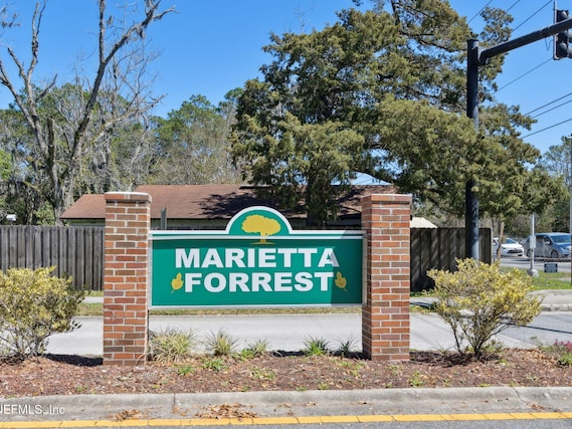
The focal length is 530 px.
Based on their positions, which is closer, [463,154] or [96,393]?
[96,393]

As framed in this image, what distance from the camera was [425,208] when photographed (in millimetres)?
32173

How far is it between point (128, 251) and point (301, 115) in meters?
12.0

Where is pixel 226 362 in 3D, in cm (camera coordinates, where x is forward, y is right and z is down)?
(620, -69, 172)

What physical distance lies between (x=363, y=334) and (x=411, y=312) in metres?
6.26

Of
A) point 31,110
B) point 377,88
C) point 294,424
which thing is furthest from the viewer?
point 31,110

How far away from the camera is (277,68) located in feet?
59.6

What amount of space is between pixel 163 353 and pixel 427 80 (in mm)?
14498

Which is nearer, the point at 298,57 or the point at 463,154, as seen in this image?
the point at 463,154

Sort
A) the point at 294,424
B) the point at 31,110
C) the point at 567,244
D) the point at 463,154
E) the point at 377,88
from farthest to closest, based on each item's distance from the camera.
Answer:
the point at 567,244
the point at 31,110
the point at 377,88
the point at 463,154
the point at 294,424

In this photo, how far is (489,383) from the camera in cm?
563

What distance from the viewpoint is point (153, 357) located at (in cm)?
620

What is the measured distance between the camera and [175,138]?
52.0 m

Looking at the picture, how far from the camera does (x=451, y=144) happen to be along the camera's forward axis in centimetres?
1447

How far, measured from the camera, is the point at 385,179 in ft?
55.8

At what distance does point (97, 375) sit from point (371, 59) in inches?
557

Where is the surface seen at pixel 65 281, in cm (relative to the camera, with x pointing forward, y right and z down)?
(611, -254, 78)

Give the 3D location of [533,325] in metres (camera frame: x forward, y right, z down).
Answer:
(11.15, 5.12, 2.29)

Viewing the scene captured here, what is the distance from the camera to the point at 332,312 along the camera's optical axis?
487 inches

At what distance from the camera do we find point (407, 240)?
6.34m

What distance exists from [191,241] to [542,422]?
13.4ft

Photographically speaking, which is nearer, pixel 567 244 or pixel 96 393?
pixel 96 393

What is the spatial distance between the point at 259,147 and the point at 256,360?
1127 cm
